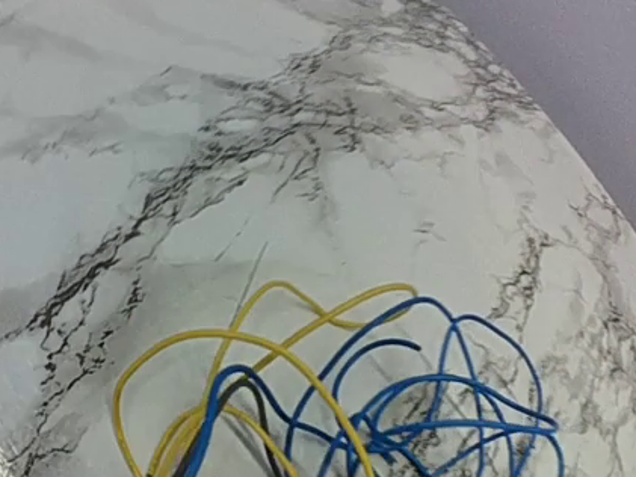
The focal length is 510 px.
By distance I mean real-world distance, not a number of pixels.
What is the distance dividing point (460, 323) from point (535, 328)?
5.6cm

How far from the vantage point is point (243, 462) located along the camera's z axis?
0.131 metres

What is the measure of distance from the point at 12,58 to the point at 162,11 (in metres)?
0.079

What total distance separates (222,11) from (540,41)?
12.88 inches

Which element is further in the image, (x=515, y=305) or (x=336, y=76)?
(x=336, y=76)

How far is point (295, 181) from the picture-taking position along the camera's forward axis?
19.8 cm

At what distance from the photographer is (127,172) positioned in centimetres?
16.0

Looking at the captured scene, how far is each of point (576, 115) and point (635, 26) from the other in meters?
0.104

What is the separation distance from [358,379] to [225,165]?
0.295 feet

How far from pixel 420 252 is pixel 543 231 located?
0.117 meters

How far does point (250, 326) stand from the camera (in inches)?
6.09

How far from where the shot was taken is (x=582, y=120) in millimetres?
430

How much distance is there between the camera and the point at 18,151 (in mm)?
143

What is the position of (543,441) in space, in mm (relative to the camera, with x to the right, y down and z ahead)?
(100, 88, 197)

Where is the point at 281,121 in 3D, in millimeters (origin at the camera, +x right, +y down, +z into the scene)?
(-15, -50, 214)

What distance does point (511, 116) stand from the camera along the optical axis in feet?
1.156

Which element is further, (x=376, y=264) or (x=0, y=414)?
(x=376, y=264)

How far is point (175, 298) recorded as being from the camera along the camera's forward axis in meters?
0.147

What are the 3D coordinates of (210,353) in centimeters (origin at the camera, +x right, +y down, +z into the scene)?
(-3.1, 3.3, 14.3)

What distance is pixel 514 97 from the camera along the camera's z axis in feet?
1.241

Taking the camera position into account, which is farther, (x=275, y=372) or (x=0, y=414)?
(x=275, y=372)

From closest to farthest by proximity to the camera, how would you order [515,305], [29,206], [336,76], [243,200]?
[29,206] < [243,200] < [515,305] < [336,76]

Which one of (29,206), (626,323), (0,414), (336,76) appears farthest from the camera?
(626,323)
